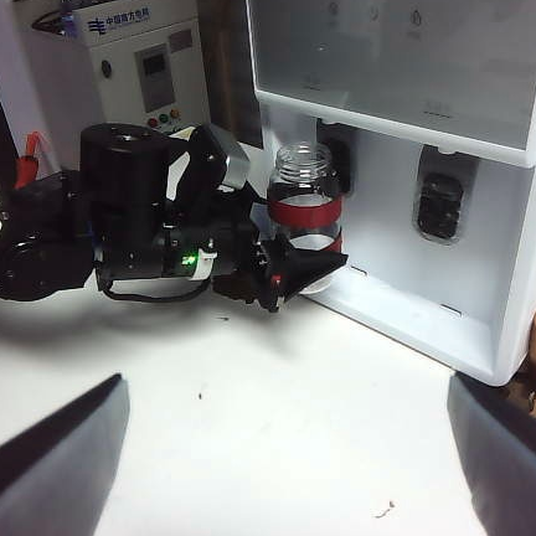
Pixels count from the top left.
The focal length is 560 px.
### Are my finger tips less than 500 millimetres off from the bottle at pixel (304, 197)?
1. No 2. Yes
2. Yes

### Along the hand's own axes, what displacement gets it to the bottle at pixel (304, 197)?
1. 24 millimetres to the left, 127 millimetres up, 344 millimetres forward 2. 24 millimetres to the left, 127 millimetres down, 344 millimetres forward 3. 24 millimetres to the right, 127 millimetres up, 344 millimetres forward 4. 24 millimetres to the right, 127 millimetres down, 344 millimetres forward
4. 24 millimetres to the right, 127 millimetres down, 344 millimetres forward

